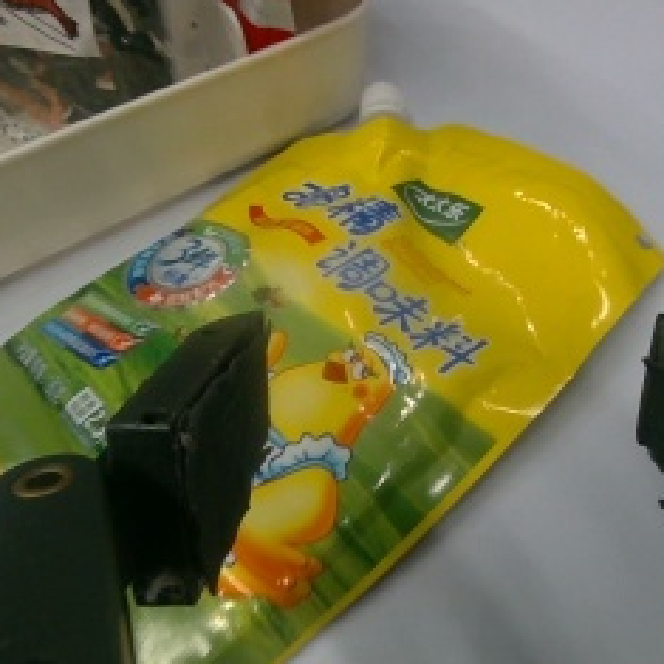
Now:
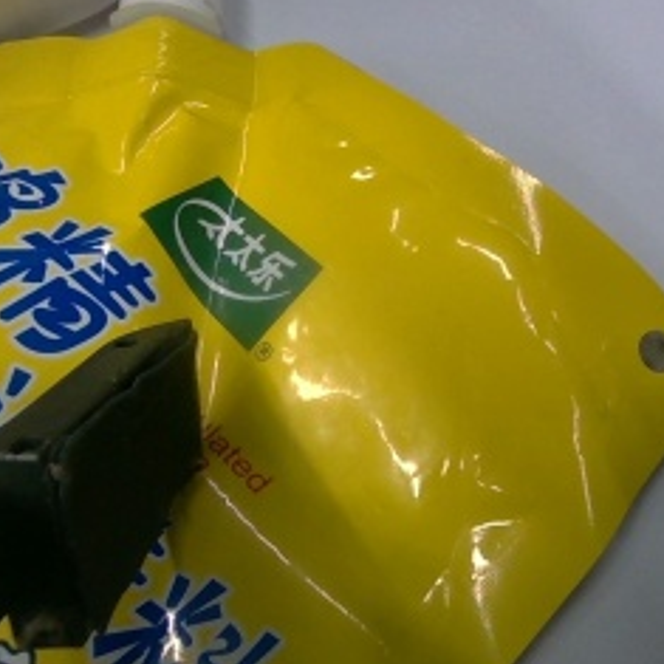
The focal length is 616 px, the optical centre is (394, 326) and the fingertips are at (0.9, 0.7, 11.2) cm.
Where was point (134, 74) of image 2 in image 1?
[372, 140]
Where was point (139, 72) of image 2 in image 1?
[374, 139]
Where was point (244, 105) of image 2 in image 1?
[426, 153]
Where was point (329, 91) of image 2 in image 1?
[468, 143]
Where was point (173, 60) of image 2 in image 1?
[391, 133]
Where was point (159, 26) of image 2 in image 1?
[381, 119]
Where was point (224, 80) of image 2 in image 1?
[416, 142]
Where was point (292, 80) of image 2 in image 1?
[449, 140]
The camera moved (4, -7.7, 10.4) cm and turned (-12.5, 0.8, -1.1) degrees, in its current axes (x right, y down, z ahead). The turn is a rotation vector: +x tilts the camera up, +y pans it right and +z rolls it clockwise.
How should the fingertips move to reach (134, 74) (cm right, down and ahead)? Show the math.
Match in image 1: (372, 140)
Lens distortion: small
Corrected for the turn = (372, 140) rotated by (12.5, -0.8, 1.1) degrees = (366, -20)
Shift in x = 366 - 134 = 232 px
Pixels from centre = 366 - 394 = -28 px
Depth = (focal length * move right - pixels from centre * move ahead) / shift = (616 * 4 - (-28) * 10.4) / 232 = (2464 - (-291.2)) / 232 = 2755.2 / 232 = 11.9 cm
Right of the camera = (x - centre x) * depth / focal length = (134 - 394) * 11.9 / 616 = -5.0 cm
Down from the camera = (y - centre y) * depth / focal length = (74 - 326) * 11.9 / 616 = -4.9 cm
Offset = (right, down, depth) - fingertips = (-5.0, -4.9, 11.9) - (0.9, 0.7, 11.2) = (-5.9, -5.6, 0.7) cm
Would closing now pinch that exact spot? no
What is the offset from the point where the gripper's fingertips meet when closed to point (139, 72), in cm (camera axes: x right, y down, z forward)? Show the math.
Match in image 1: (374, 139)
Lens distortion: small
Corrected for the turn = (374, 139) rotated by (12.5, -0.8, 1.1) degrees = (368, -22)
Shift in x = 368 - 139 = 229 px
Pixels from centre = 368 - 394 = -26 px
Depth = (focal length * move right - pixels from centre * move ahead) / shift = (616 * 4 - (-26) * 10.4) / 229 = (2464 - (-270.4)) / 229 = 2734.4 / 229 = 11.9 cm
Right of the camera = (x - centre x) * depth / focal length = (139 - 394) * 11.9 / 616 = -4.9 cm
Down from the camera = (y - centre y) * depth / focal length = (72 - 326) * 11.9 / 616 = -4.9 cm
Offset = (right, down, depth) - fingertips = (-4.9, -4.9, 11.9) - (0.9, 0.7, 11.2) = (-5.8, -5.6, 0.7) cm
Would closing now pinch that exact spot? no
